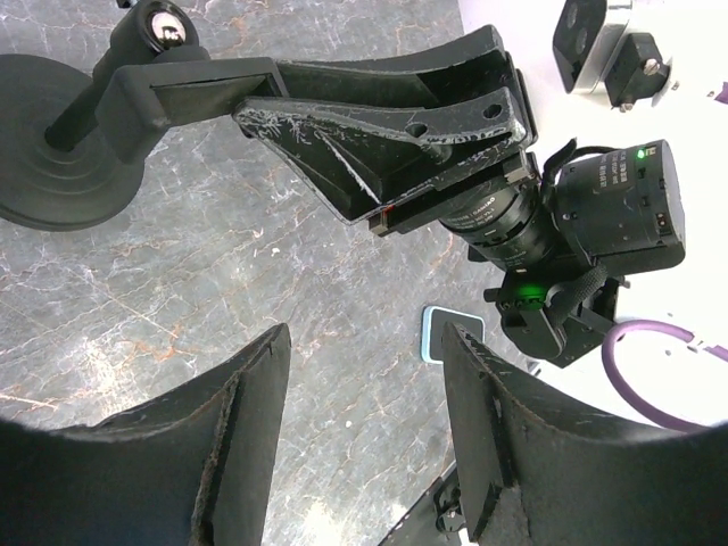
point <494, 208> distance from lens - 24cm
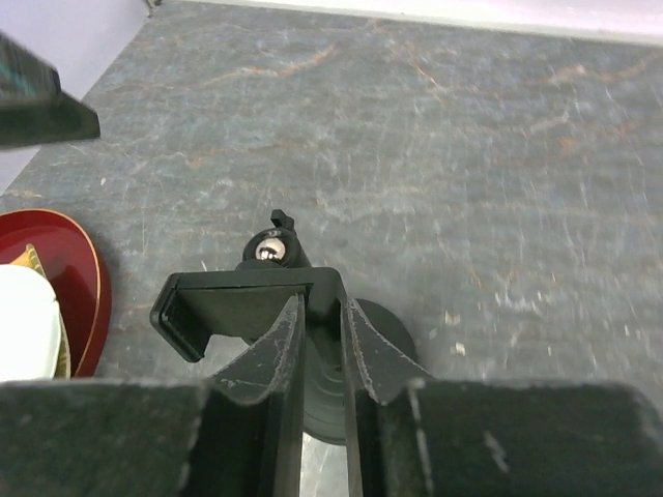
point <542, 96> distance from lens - 39cm
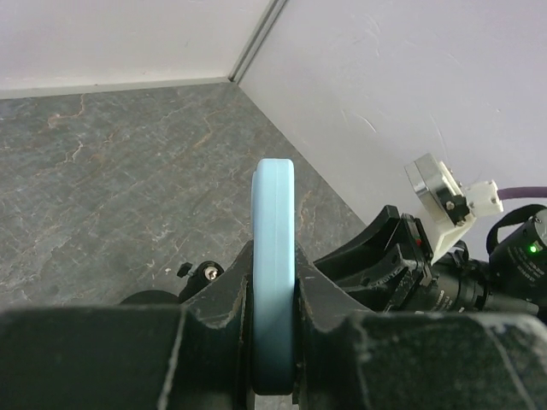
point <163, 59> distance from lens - 70cm
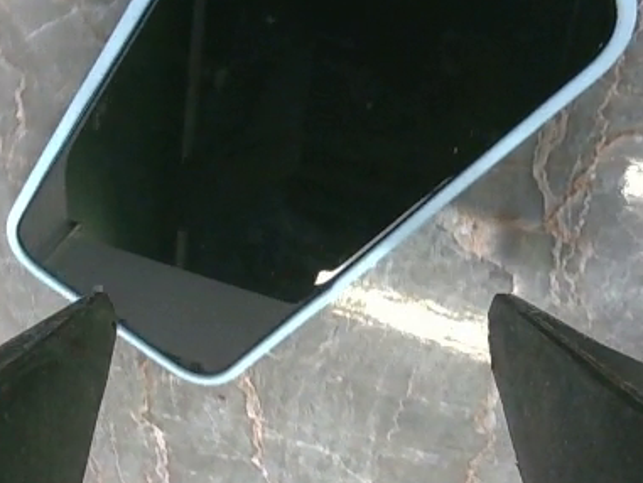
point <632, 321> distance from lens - 16cm
